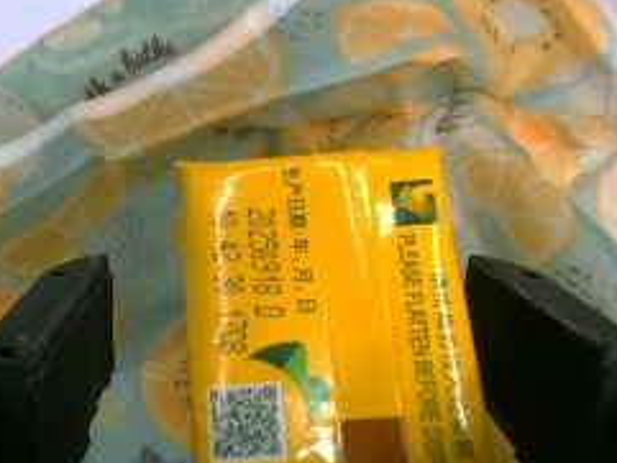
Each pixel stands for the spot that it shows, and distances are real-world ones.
(1) Let me check the distance from the point at [14, 129] to the point at [136, 6]. Roughly is fine.
Solution: 4 centimetres.
(2) Let me check the distance from the point at [472, 361] to the point at [213, 249]. Roughly is fine.
Solution: 4 centimetres.
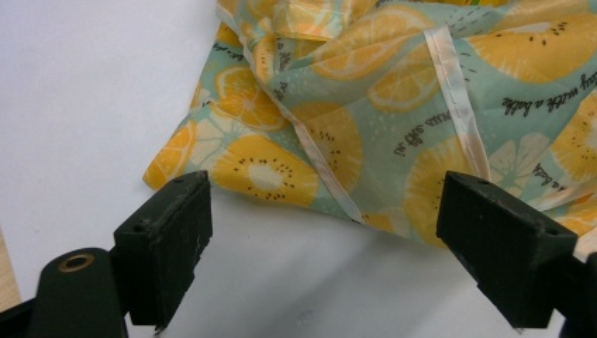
(3) Let me check the distance from the point at [131, 248] to the point at [92, 106]. Roughly is fine.
Solution: 17 centimetres.
(4) Let me check the distance from the point at [309, 238] to the point at [221, 35]. Roughly is fine.
Solution: 15 centimetres.
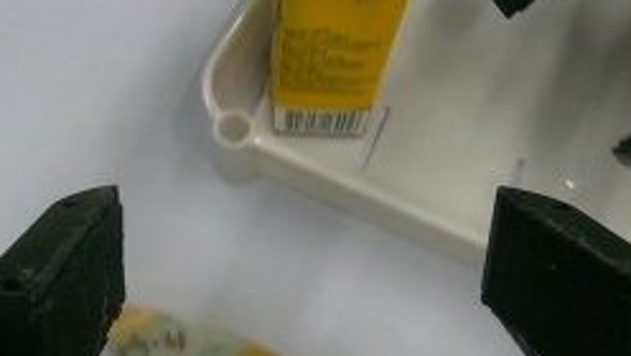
(5) Let me check the distance from the point at [311, 69] to the point at [530, 31]. Roughly is fine.
Solution: 14 centimetres.
(6) Let me check the distance from the point at [410, 143] to the point at [24, 219]. Roughly is fine.
Solution: 17 centimetres.
